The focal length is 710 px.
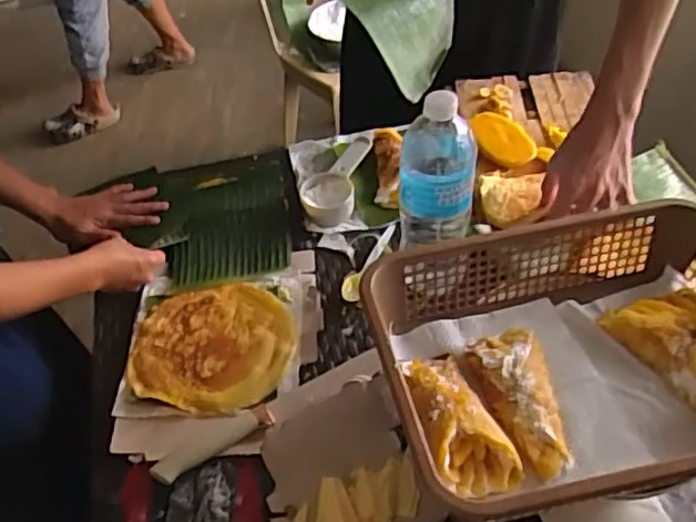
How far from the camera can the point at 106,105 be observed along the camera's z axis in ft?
7.88

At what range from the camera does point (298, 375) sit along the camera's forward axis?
0.79 m

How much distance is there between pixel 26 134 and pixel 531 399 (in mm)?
2314

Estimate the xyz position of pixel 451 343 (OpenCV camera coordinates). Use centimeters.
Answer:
(10.2, 8.2, 71.9)

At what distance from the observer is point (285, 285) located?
0.88 metres

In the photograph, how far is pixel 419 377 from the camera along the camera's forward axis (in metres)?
0.65

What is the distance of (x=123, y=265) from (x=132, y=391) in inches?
5.88

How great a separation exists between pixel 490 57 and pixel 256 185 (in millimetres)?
421

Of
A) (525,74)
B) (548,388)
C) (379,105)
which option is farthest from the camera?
(379,105)

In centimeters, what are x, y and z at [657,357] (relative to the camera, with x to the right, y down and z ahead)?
(28.7, 9.0, 68.2)

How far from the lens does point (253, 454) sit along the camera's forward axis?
722mm

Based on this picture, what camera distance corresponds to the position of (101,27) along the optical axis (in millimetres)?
2239

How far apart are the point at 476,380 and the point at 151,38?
2.35m

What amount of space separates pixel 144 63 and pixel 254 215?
6.426 ft

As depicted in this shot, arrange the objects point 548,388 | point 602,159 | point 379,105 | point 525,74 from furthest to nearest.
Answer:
point 379,105, point 525,74, point 602,159, point 548,388

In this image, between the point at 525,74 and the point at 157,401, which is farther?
the point at 525,74

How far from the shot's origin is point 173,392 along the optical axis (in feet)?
2.53

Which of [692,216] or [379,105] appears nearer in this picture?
[692,216]

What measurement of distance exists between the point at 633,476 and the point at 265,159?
0.69 m

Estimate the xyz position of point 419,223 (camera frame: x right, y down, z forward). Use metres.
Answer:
(0.083, -0.044, 0.844)

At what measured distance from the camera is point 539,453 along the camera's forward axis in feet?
2.03

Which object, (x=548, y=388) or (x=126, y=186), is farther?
(x=126, y=186)

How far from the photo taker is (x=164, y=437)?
29.20 inches
